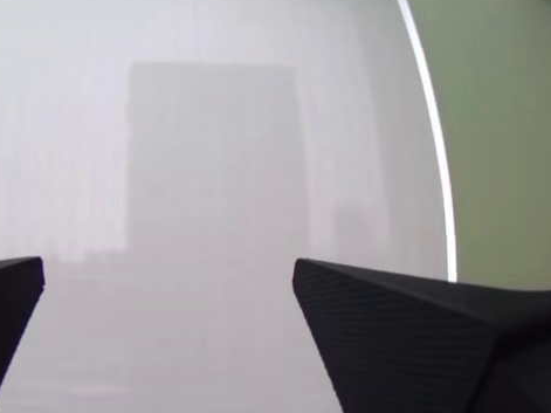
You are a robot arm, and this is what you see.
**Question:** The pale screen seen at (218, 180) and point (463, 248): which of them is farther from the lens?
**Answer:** Point (463, 248), by depth.

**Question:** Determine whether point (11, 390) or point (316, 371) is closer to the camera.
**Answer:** Point (11, 390) is closer.

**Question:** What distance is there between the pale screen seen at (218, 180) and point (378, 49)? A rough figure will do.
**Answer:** I'd say 44 centimeters.

